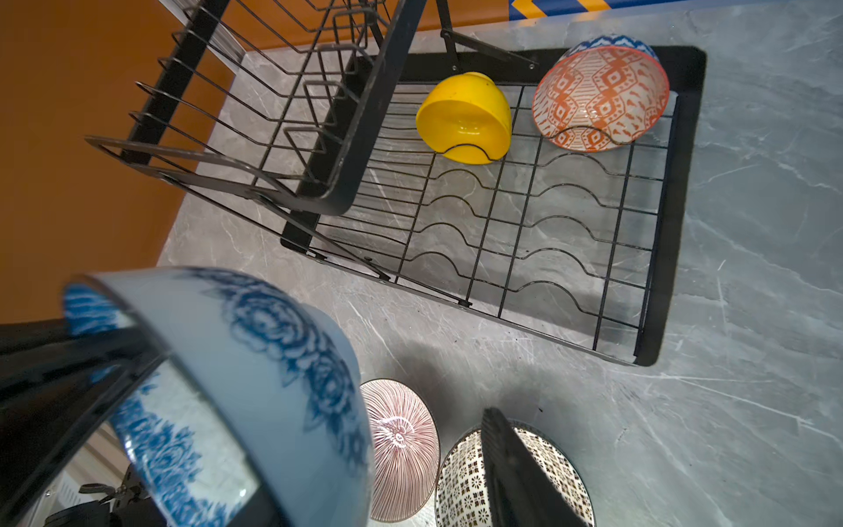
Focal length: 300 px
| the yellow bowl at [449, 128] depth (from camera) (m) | 0.377 |
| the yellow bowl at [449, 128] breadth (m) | 0.106 |
